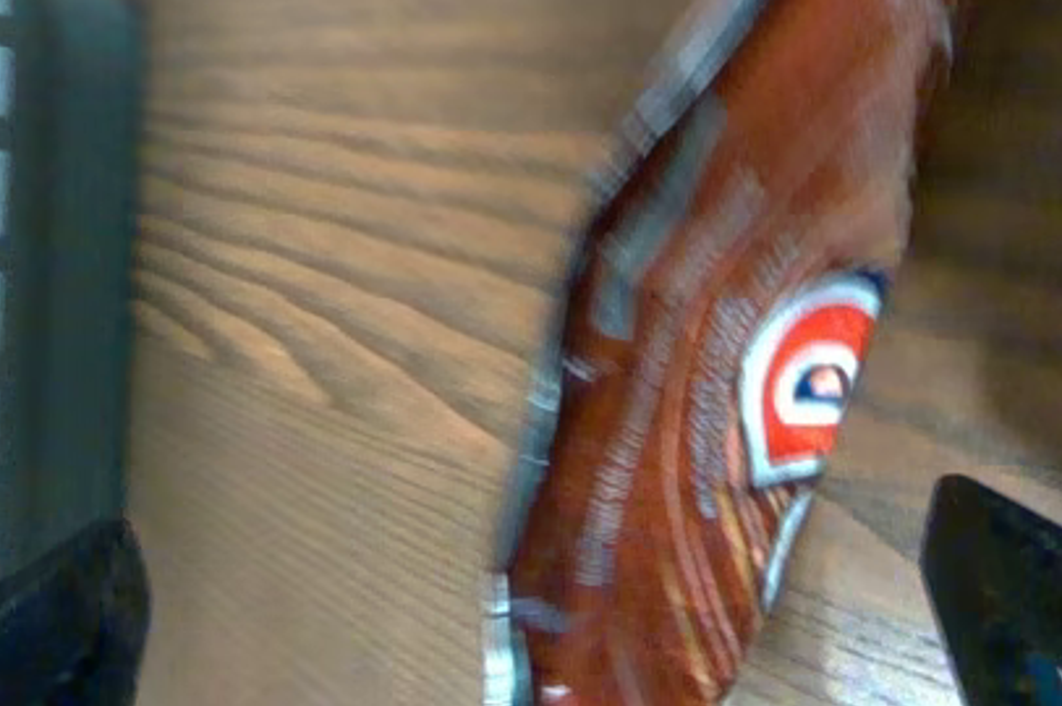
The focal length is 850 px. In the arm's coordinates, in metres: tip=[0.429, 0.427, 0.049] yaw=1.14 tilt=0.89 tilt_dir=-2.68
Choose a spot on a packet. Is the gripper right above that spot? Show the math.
Packet: at (702, 367)
Spot straight below the gripper: (612, 544)
Offset right in the image: about 0.007 m
Offset up in the image: about 0.022 m
Image right, in the arm's axes = (cos(yaw), sin(yaw)) = (cos(1.14), sin(1.14)) = (0.418, 0.909)
Image up, in the arm's axes = (-sin(yaw), cos(yaw)) = (-0.909, 0.418)
Move = offset right * image right + offset up * image up = 0.007 * (0.418, 0.909) + 0.022 * (-0.909, 0.418) = (-0.017, 0.016) m
Goal = tip + move = (0.429, 0.427) + (-0.017, 0.016) = (0.412, 0.443) m
Distance to move = sqrt((-0.017)^2 + 0.016^2) = 0.023 m
Lined up (within 0.02 m)? 0.023 >= 0.02, so no
